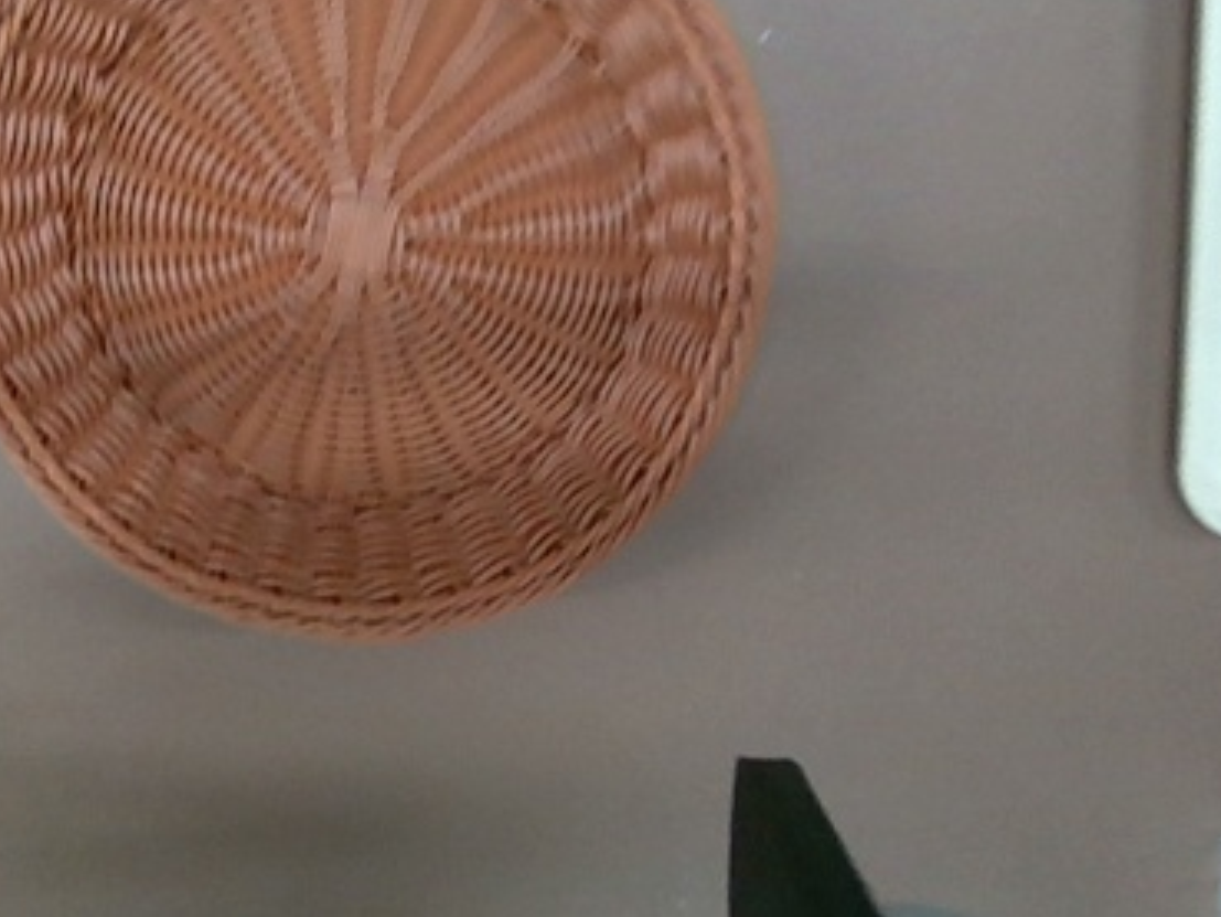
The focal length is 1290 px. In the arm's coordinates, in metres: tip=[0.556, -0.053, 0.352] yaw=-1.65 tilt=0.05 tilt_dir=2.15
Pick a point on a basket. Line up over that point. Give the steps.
Basket: pixel (352, 196)
Spot straight below the gripper: (456, 330)
Gap right in the image ≈ -0.038 m
Gap up in the image ≈ 0.051 m
Image right, in the arm's axes = (cos(yaw), sin(yaw)) = (cos(-1.65), sin(-1.65)) = (-0.079, -0.997)
Image up, in the arm's axes = (-sin(yaw), cos(yaw)) = (0.997, -0.079)
Move = gap right × image right + gap up × image up = -0.038 × (-0.079, -0.997) + 0.051 × (0.997, -0.079) = (0.054, 0.034) m
New position = tip + move = (0.556, -0.053) + (0.054, 0.034) = (0.610, -0.019) m
Distance to move = √(0.054² + 0.034²) = 0.064 m
Already lined up (within 0.02 m)? 0.064 ≥ 0.02, so no
